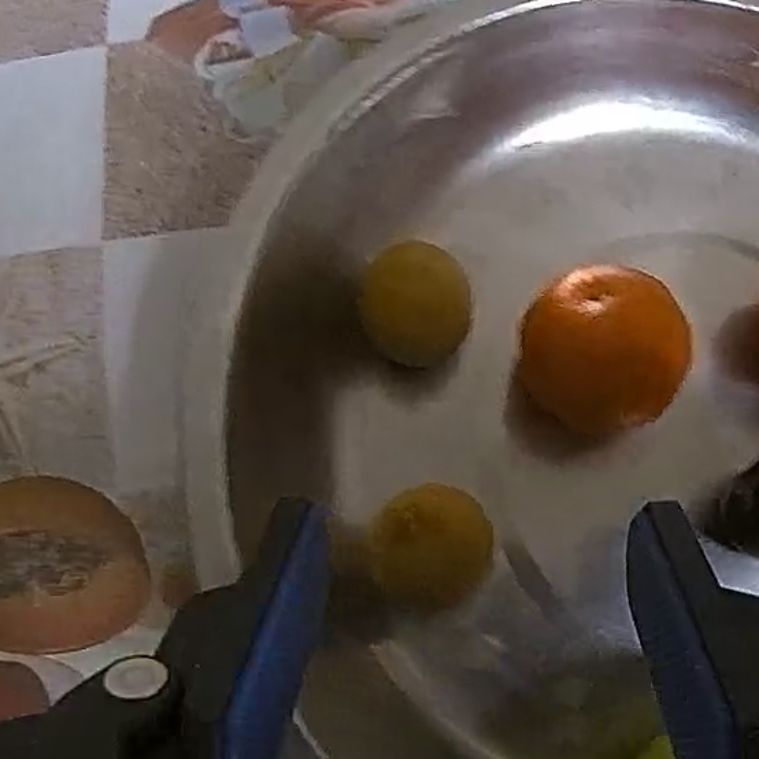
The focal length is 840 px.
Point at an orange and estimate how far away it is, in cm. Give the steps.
Location: (602, 362)
Edge pixels: (553, 418), (654, 277)
Size in the image = sqrt((654 - 553)^2 + (418 - 277)^2) = 173 px
Real size: about 3.6 cm
Distance = focal length * real size / size in the image = 840 * 3.6 / 173 = 17.5 cm
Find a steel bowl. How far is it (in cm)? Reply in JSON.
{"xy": [677, 128], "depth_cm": 22.5}
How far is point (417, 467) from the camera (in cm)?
18.2
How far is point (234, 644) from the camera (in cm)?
8.1
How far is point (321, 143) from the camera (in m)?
0.175
